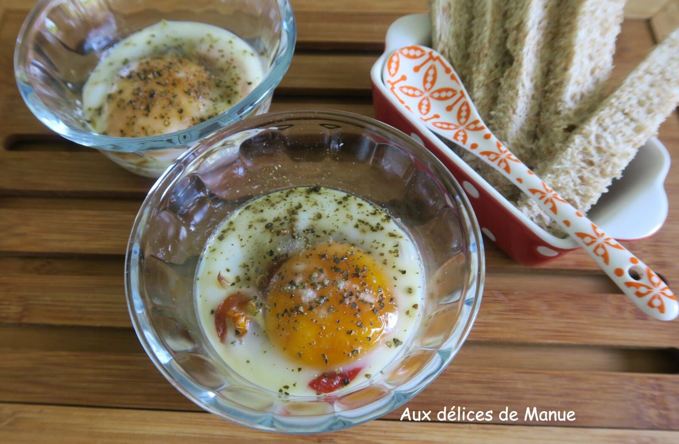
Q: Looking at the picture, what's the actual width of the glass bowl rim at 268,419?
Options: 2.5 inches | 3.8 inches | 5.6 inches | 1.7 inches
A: 3.8 inches
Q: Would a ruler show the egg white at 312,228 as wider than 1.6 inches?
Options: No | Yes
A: Yes
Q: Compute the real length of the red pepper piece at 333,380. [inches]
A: 0.6 inches
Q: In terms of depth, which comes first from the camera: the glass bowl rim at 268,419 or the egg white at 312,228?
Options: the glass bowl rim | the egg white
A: the glass bowl rim
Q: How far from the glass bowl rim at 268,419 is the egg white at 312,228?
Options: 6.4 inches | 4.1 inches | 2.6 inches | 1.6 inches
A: 2.6 inches
